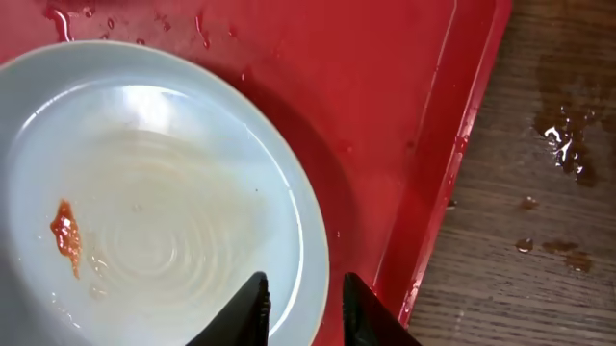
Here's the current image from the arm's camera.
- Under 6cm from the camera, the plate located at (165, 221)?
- Nope.
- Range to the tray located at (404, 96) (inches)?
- Roughly 5.2in from the viewpoint.
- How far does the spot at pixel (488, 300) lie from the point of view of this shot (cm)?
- Its depth is about 15.2cm.
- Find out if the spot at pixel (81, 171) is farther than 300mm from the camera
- Nope.
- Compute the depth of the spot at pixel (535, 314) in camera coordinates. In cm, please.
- About 15.1cm from the camera.
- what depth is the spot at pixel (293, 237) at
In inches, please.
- 5.7in, roughly.
